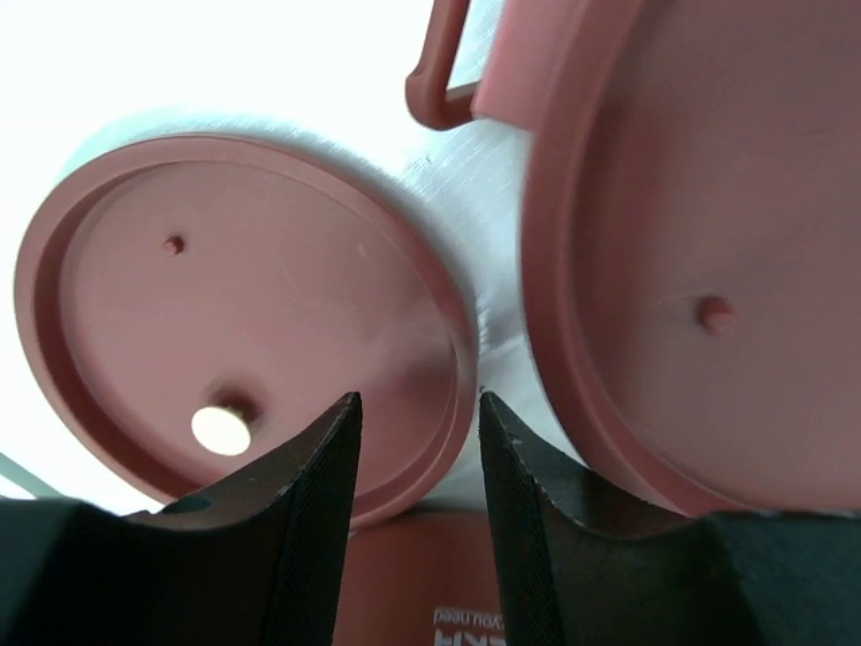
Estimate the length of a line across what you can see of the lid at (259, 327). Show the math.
Physical size ≈ 15.1 cm
Edge pixels: (16, 294), (473, 356)
Apparent size = √((473 - 16)² + (356 - 294)²) = 461 px
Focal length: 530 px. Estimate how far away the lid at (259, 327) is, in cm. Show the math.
Distance from the camera = focal length × physical size / apparent size = 530 × 15.1 / 461 = 17.4 cm
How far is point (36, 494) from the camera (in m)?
0.23
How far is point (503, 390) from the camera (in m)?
0.17
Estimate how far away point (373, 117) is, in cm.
13.5
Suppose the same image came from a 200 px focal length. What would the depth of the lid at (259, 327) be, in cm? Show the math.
Distance from the camera = focal length × physical size / apparent size = 200 × 15.1 / 461 = 6.6 cm
